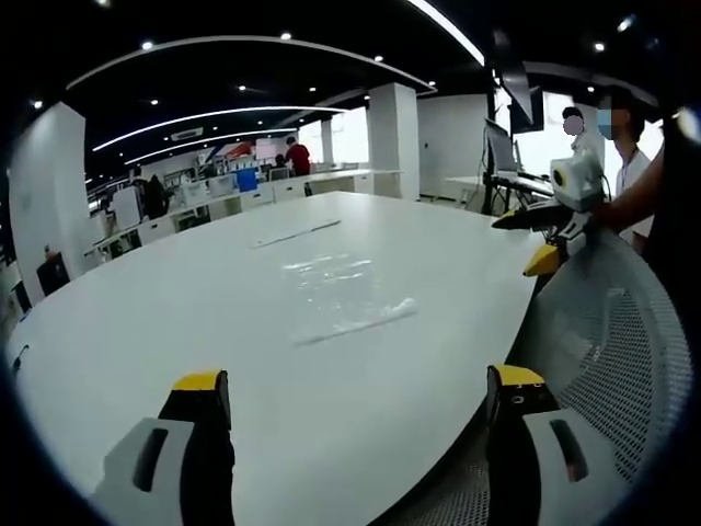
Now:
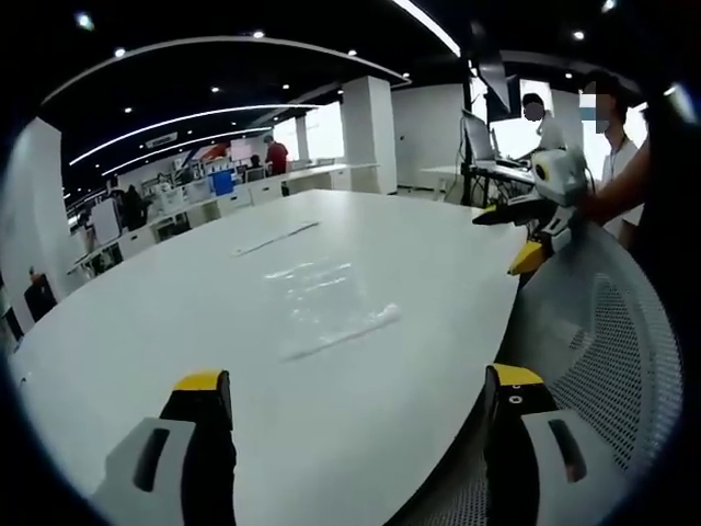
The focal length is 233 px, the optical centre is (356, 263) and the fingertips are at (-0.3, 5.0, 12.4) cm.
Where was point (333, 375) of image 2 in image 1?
[344, 362]
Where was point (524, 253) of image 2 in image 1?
[539, 255]
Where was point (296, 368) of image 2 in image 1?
[308, 355]
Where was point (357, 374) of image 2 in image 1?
[369, 363]
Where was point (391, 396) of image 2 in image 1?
[402, 386]
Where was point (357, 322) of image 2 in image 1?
[373, 314]
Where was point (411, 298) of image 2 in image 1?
[428, 295]
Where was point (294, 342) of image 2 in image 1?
[307, 329]
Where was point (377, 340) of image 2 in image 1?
[392, 332]
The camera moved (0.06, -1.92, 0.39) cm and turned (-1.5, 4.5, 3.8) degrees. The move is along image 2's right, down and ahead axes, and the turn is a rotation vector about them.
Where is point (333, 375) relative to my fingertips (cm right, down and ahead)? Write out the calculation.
Match in image 1: (344, 362)
Lens distortion: too large to triangulate
Depth by eye ≈ 23.1 cm
Right of the camera ≈ -2.5 cm
Down from the camera ≈ 12.1 cm
From the fingertips = (right, down, depth) - fingertips = (-2.5, 12.1, 23.1) - (-0.3, 5.0, 12.4) = (-2.2, 7.1, 10.7) cm
Between the fingers? no
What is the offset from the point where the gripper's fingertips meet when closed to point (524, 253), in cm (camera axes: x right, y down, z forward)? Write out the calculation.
Match in image 1: (539, 255)
Lens distortion: too large to triangulate
Depth by eye ≈ 21.2 cm
Right of the camera ≈ 18.8 cm
Down from the camera ≈ -1.1 cm
From the fingertips = (right, down, depth) - fingertips = (18.8, -1.1, 21.2) - (-0.3, 5.0, 12.4) = (19.1, -6.1, 8.8) cm
Between the fingers? no
